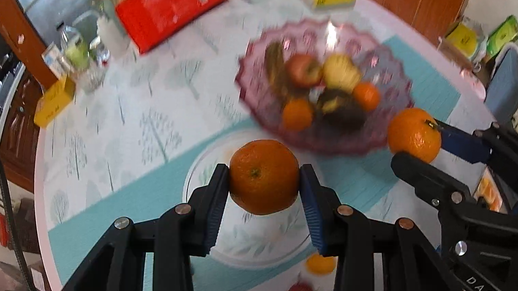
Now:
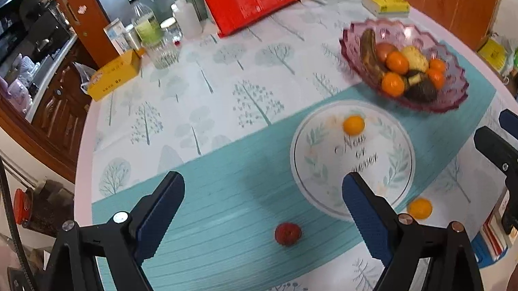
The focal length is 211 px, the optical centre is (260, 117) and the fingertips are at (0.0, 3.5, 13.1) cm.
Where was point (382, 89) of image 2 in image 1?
[281, 124]
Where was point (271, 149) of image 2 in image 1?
[166, 189]
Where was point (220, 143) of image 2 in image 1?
[127, 180]
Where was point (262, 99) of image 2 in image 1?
[164, 130]
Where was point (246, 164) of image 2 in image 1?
[144, 204]
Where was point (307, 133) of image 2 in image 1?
[200, 173]
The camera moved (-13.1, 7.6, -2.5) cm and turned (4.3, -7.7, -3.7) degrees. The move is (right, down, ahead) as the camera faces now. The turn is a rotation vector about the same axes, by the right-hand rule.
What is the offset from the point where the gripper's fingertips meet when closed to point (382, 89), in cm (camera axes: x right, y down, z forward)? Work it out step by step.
In image 1: (281, 124)
Lens distortion: too large to triangulate
Depth by eye ≈ 27.0 cm
Right of the camera ≈ 17.8 cm
Down from the camera ≈ -4.0 cm
Offset = (right, down, depth) - fingertips = (17.8, -4.0, 27.0) - (0.0, 3.5, 13.1) = (17.8, -7.5, 13.9) cm
Between the fingers? no
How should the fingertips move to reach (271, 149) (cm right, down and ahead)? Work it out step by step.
In image 1: (166, 189)
Lens distortion: too large to triangulate
Depth by eye ≈ 32.5 cm
Right of the camera ≈ 1.7 cm
Down from the camera ≈ 5.1 cm
Offset = (right, down, depth) - fingertips = (1.7, 5.1, 32.5) - (0.0, 3.5, 13.1) = (1.7, 1.6, 19.4) cm
Between the fingers? no
